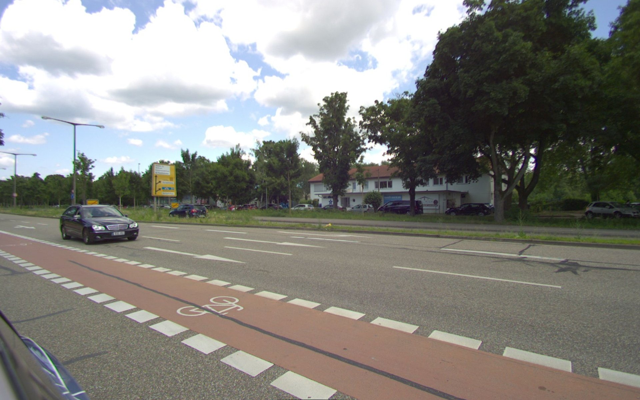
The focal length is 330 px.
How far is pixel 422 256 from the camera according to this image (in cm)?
847

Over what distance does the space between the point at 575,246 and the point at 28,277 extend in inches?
548

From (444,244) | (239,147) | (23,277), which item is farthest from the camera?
(239,147)

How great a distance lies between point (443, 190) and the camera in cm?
5327

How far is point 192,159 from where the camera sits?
47182mm

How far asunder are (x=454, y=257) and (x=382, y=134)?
2562 cm

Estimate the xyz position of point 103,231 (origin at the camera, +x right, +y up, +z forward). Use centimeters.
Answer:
(-798, -120, 1255)

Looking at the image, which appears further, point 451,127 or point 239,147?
point 239,147

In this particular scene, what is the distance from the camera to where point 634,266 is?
6.90 metres

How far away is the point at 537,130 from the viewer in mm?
19803

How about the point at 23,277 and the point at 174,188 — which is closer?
the point at 23,277

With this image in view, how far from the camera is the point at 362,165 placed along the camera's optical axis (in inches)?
1143

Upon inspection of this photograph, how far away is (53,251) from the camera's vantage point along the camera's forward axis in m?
10.5

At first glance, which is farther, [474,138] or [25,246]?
[474,138]

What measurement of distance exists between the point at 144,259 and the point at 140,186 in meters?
59.3

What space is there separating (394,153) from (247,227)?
76.0 feet

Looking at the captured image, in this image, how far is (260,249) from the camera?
34.1ft

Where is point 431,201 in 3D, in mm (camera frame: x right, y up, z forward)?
(16164, -361, 46154)

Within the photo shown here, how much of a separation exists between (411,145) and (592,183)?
1321 inches

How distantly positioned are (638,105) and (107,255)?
2623cm

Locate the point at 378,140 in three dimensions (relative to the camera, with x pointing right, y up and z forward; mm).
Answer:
(6889, 6093, 35836)

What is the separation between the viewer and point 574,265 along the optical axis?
727 cm

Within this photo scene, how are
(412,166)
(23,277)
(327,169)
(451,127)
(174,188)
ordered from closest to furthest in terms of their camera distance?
(23,277) < (451,127) < (412,166) < (327,169) < (174,188)
